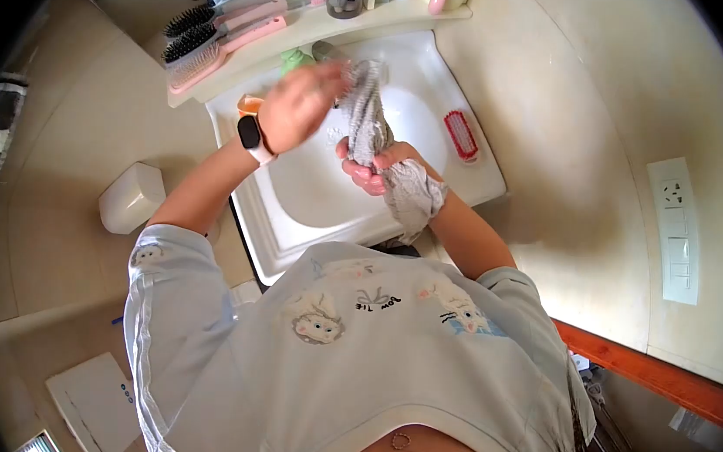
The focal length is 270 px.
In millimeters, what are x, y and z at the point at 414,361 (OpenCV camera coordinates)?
(40, 103, 183)

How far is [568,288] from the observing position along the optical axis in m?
0.44

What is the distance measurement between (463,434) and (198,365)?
0.20m

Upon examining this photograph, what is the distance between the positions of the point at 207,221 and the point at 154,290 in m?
0.10

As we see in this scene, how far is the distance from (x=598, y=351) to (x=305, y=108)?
2.207 feet

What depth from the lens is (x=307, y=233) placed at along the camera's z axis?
1.942 feet

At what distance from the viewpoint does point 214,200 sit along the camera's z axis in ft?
0.87

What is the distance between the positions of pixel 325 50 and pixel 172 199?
42.1 cm

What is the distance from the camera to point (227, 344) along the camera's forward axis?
0.19 m

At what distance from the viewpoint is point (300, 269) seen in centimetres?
35.8

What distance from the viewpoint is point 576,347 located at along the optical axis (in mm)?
414

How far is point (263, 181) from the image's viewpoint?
0.60 metres

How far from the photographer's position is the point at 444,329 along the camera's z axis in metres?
0.21

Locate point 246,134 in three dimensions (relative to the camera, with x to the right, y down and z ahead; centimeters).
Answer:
(-12.5, -10.2, 25.9)

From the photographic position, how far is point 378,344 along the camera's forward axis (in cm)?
20.1

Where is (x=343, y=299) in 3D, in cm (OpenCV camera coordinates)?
(-1.8, 7.2, 25.4)
